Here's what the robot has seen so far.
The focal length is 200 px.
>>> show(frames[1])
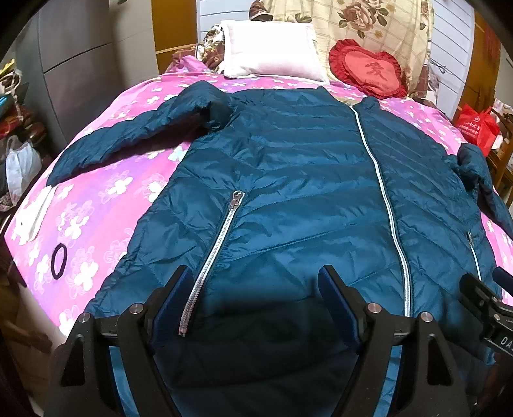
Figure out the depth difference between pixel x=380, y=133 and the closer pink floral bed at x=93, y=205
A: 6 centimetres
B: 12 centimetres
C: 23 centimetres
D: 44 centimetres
B
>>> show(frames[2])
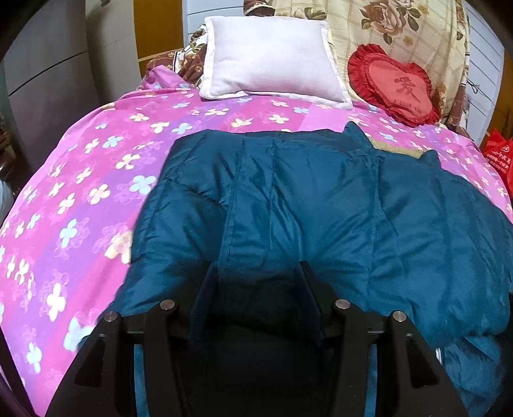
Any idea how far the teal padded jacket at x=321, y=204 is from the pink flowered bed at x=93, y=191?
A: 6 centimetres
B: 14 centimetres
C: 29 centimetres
C
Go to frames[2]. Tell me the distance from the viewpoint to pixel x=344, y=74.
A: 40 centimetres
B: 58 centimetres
B
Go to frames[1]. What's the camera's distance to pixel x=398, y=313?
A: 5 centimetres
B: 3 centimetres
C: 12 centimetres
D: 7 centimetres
C
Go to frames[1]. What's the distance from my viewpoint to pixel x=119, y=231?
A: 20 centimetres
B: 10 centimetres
A
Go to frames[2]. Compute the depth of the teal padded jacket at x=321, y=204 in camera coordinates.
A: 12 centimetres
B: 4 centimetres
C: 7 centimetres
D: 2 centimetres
A
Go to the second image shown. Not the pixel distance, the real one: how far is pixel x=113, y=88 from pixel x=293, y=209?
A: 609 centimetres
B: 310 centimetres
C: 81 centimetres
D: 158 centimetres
D
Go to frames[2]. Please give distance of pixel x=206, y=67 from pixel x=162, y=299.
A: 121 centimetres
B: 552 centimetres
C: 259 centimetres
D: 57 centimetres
D
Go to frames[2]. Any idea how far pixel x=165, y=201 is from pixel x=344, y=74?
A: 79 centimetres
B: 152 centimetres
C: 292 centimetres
A
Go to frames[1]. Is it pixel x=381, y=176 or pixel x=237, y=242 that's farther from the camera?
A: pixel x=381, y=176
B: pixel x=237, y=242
A
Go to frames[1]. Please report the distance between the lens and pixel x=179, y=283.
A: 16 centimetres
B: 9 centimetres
B
